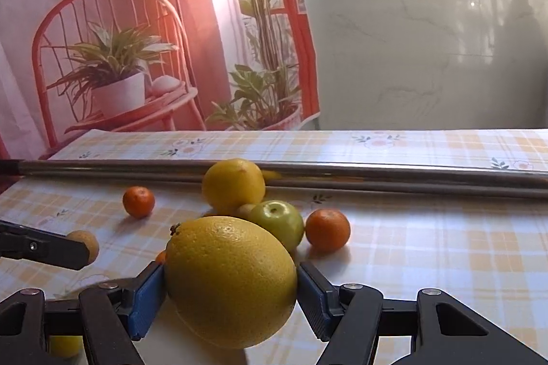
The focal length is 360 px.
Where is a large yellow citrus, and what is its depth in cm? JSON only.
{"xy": [231, 280], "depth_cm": 11.2}
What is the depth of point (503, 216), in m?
0.260
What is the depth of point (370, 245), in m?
0.283
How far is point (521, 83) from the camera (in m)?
1.029
